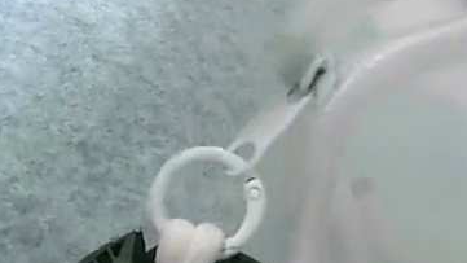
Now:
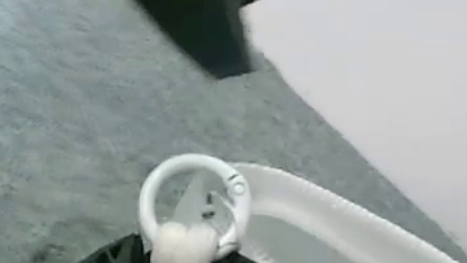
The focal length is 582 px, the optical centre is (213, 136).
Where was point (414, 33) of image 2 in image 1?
out of view
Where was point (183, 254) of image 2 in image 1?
moved
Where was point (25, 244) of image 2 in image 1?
out of view
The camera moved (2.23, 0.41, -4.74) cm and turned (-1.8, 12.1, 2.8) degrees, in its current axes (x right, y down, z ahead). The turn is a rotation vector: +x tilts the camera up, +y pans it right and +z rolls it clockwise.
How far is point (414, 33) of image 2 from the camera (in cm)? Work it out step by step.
Match in image 1: out of view, so can't triangulate
Depth by eye ~ 52.5 cm
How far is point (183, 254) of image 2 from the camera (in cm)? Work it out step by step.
Match in image 1: it moved, so can't triangulate
Depth by eye ~ 11.9 cm
